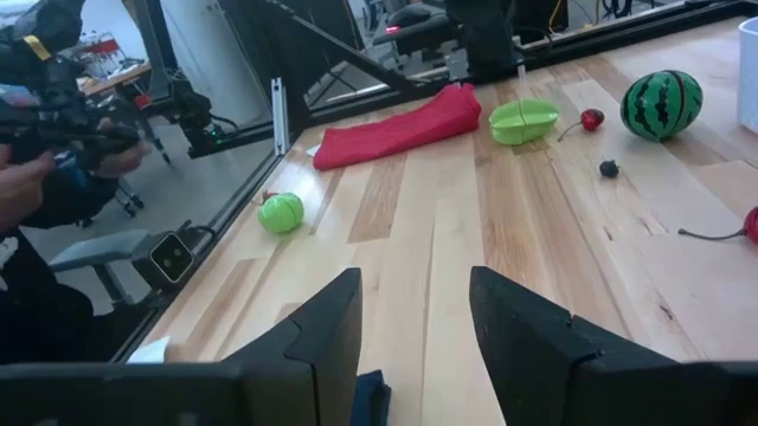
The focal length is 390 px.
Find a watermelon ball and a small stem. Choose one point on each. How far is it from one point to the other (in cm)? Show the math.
Watermelon ball: pixel (661, 102), depth ≈ 34.1 cm
Small stem: pixel (740, 232), depth ≈ 25.6 cm
Offset in the image plane ≈ 11.3 cm
Depth offset = 34.1 - 25.6 = 8.5 cm
Total distance = √(offset in the image plane² + depth offset²) = √(11.3² + 8.5²) = 14.1 cm
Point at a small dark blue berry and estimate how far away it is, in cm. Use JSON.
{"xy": [609, 169], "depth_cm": 34.3}
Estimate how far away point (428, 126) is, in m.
0.524
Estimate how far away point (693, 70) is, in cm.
46.8
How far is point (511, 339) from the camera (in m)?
0.079
